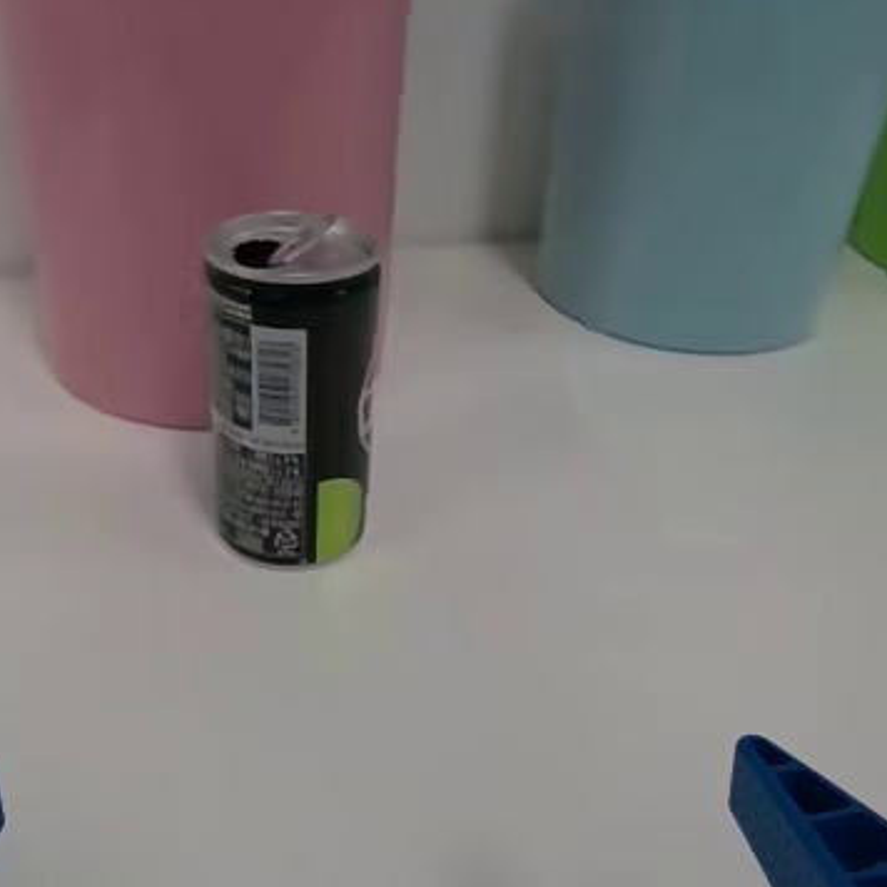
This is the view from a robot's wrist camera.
Figure out the length of the can. Answer in cm.
The object referred to as the can is roughly 11.4 cm long.
From this photo, how wide is the can, in cm?
The breadth of the can is about 4.7 cm.
What distance is the light blue bin from the camera at, in cm?
The image puts the light blue bin at a depth of 39.4 cm.
Give me the range from the camera to the can. Answer in cm.
The can appears at a camera distance of 27.5 cm.
